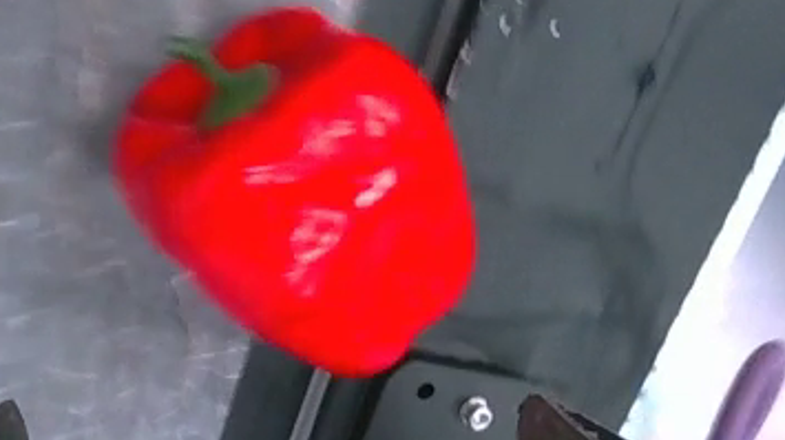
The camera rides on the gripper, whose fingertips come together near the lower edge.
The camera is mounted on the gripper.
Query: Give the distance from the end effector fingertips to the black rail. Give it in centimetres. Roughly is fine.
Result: Roughly 16cm.
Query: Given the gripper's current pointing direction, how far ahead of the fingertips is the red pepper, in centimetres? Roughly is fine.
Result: Roughly 5cm.
